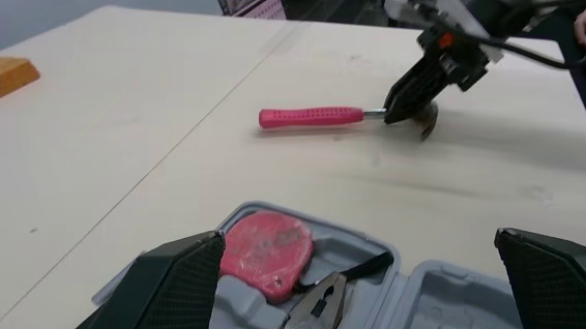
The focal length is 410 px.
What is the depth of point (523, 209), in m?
0.318
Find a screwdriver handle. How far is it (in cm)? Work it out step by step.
Position in the image: (334, 115)
Edge pixels: (259, 119), (363, 114)
Apparent span = √((363 − 259)² + (119 − 114)²) = 104 px
Actual span ≈ 10.6 cm
Distance = focal length × actual span ÷ apparent span = 410 × 10.6 ÷ 104 = 41.8 cm
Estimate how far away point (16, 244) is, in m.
0.309
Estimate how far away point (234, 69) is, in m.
0.552
